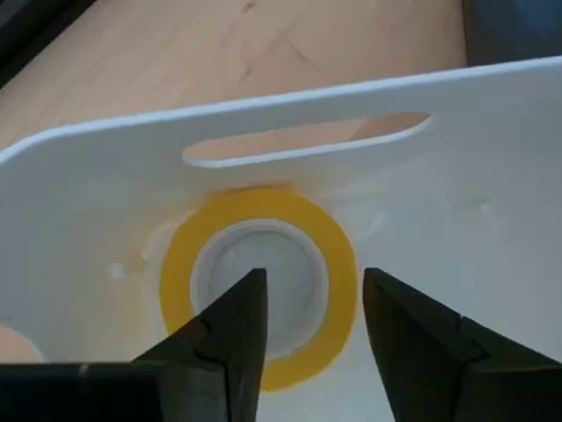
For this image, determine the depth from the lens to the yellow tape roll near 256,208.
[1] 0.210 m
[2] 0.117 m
2
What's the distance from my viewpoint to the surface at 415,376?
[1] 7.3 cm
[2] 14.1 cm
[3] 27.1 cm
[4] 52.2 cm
1
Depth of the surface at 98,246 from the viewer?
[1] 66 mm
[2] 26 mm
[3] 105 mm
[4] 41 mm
3
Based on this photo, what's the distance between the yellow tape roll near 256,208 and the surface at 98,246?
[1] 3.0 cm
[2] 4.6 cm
2
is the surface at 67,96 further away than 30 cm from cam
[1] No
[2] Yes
1
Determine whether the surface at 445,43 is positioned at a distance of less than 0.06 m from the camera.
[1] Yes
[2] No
2
